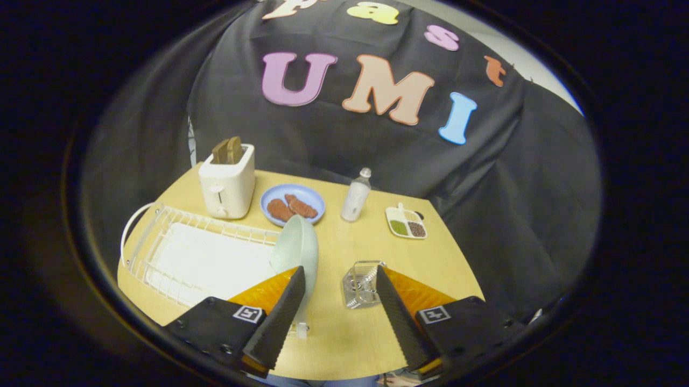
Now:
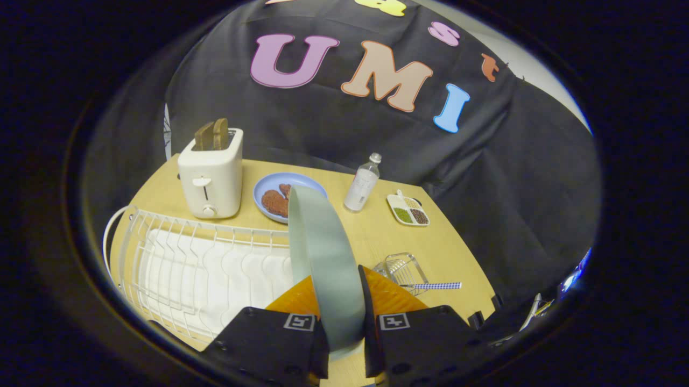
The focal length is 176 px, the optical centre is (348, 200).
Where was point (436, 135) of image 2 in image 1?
[442, 147]
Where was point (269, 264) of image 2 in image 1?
[261, 256]
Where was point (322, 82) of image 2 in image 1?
[326, 99]
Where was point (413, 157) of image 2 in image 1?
[419, 170]
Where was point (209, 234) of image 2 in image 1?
[218, 229]
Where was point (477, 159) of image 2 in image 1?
[489, 171]
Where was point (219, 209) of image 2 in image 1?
[230, 211]
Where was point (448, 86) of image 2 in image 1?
[452, 95]
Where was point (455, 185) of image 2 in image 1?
[465, 198]
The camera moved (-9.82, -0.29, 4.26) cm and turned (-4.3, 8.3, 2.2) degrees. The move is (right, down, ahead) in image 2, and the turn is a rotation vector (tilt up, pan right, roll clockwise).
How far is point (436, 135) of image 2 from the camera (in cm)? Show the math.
Same point in image 1: (442, 147)
Lens distortion: too large to triangulate
Estimated depth ≈ 77.4 cm
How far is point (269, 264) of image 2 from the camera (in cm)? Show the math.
Same point in image 1: (261, 256)
Lens distortion: too large to triangulate
Estimated depth ≈ 28.8 cm
